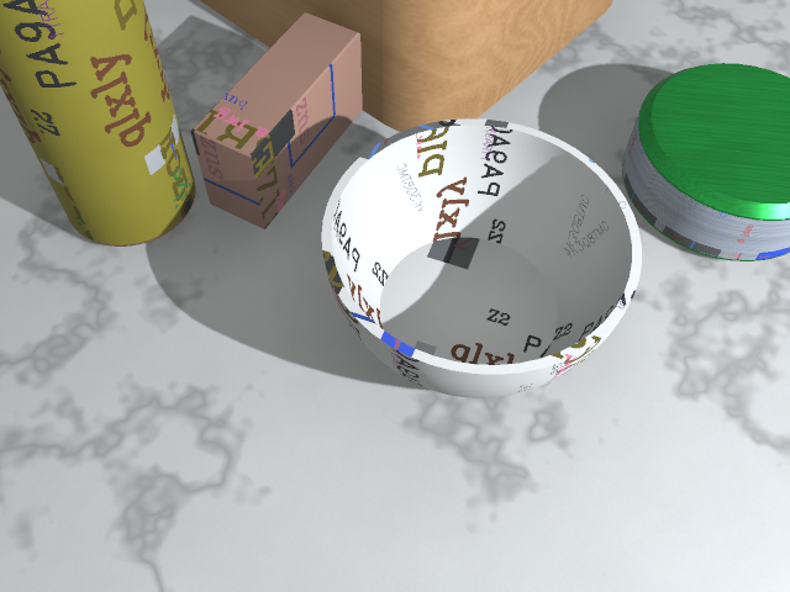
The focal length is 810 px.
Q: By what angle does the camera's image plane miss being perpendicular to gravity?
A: Approx. 33 degrees
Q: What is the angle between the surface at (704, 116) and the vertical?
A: Approx. 90 degrees
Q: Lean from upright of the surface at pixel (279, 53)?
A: Approx. 90 degrees
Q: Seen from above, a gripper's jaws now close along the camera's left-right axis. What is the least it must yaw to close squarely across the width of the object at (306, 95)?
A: Approx. 27 degrees
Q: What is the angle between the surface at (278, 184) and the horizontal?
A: Approx. 90 degrees
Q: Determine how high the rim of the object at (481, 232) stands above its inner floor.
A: Approx. 2 inches
